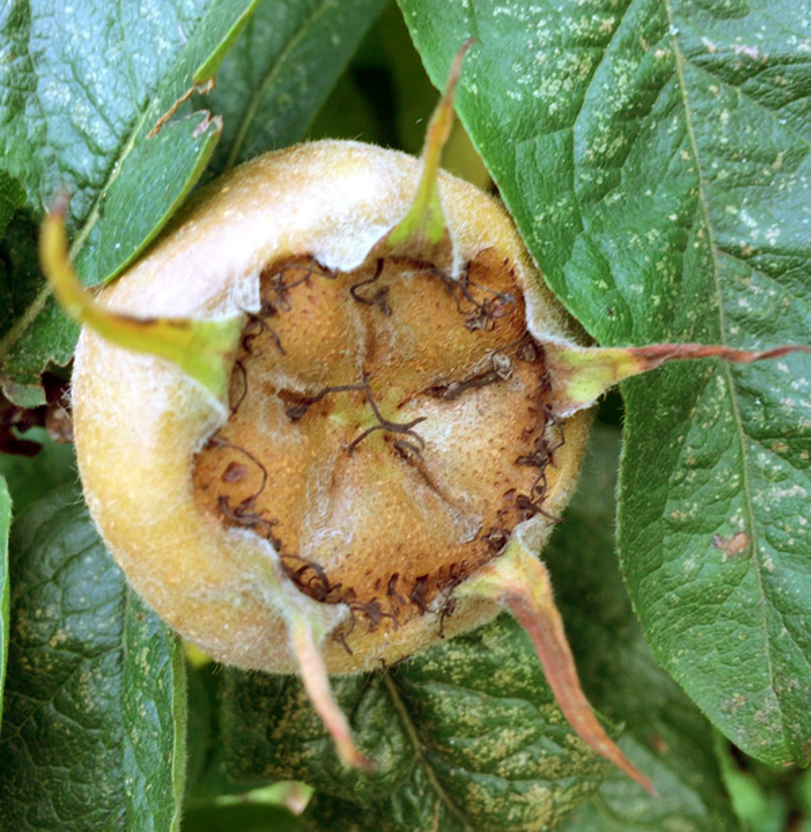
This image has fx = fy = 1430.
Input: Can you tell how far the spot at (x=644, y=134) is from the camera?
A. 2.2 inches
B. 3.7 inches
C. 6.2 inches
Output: B.
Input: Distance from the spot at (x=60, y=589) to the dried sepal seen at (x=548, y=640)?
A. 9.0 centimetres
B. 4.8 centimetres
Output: B.
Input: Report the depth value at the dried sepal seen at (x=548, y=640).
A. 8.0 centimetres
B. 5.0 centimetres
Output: A.
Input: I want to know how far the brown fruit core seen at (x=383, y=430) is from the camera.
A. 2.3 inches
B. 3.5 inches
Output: B.
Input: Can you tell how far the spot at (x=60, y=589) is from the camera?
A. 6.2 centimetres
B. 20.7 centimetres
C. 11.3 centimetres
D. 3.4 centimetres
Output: C.
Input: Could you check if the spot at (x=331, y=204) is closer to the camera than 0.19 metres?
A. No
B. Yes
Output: B.
